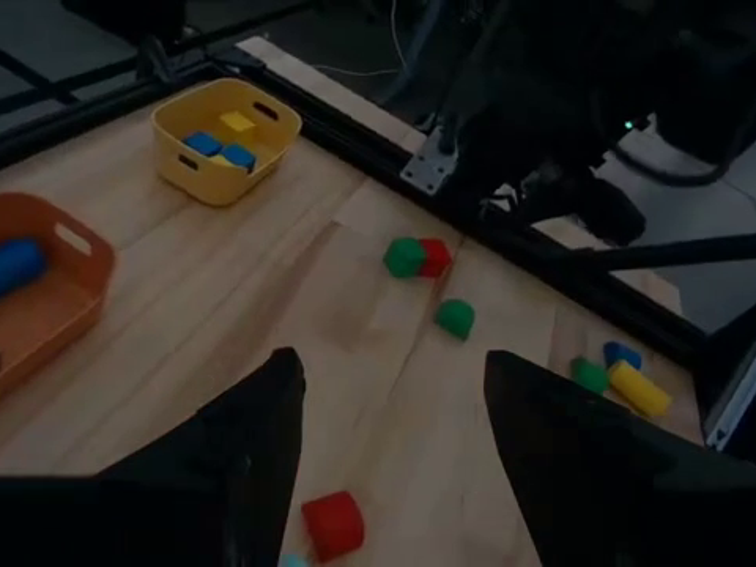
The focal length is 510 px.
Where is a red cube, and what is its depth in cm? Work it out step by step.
Location: (331, 514)
Edges: (309, 534), (361, 516)
Span in the image = √((361 - 309)² + (534 - 516)²) = 55 px
Actual span ≈ 3.5 cm
Distance = focal length · actual span / span in the image = 510 · 3.5 / 55 = 32.5 cm
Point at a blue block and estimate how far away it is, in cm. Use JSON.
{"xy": [615, 352], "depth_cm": 57.6}
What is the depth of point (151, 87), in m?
0.58
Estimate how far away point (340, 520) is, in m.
0.33
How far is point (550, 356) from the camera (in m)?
0.55
